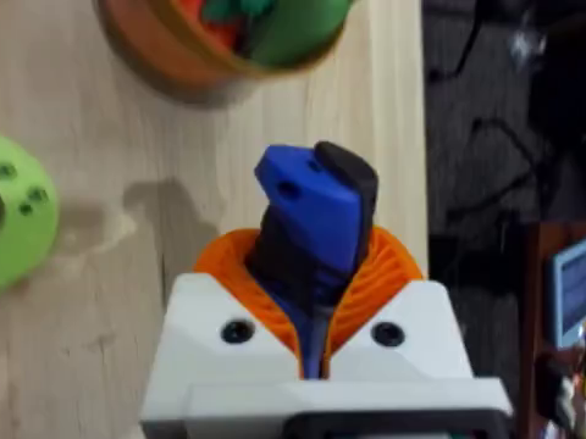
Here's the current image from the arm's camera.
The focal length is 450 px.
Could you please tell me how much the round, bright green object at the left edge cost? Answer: The photo can't show its price
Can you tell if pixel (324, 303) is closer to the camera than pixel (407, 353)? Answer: No.
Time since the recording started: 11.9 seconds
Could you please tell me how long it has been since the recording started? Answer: 11.9 seconds
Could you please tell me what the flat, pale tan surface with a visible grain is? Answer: A wooden tabletop
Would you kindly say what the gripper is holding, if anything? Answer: A blue and black tool-like object
